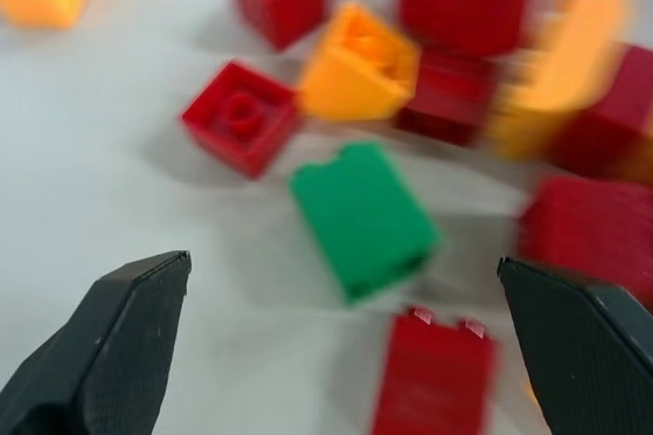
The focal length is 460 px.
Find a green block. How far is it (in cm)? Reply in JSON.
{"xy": [376, 237], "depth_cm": 14.3}
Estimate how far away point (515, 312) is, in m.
0.096
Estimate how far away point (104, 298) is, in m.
0.071
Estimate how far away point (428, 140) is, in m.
0.170
